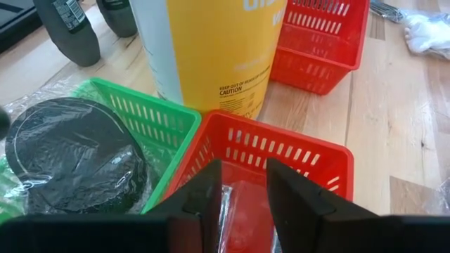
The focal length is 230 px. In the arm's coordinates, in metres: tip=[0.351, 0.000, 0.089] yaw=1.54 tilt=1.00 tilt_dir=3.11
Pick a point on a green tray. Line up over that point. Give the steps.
Green tray: pixel (162, 123)
Spot straight below the gripper: (238, 223)
Error right in the picture ≈ -0.068 m
Error up in the picture ≈ 0.077 m
Picture right, in the arm's axes = (cos(yaw), sin(yaw)) = (cos(1.54), sin(1.54)) = (0.031, 1.000)
Picture up, in the arm's axes = (-sin(yaw), cos(yaw)) = (-1.000, 0.031)
Move = error right · picture right + error up · picture up = -0.068 · (0.031, 1.000) + 0.077 · (-1.000, 0.031) = (-0.079, -0.066) m
Target = tip + move = (0.351, 0.000) + (-0.079, -0.066) = (0.272, -0.066) m
Length of the move = √((-0.079)² + (-0.066)²) = 0.103 m
Lined up to begin with (within 0.02 m)? 0.103 ≥ 0.02, so no
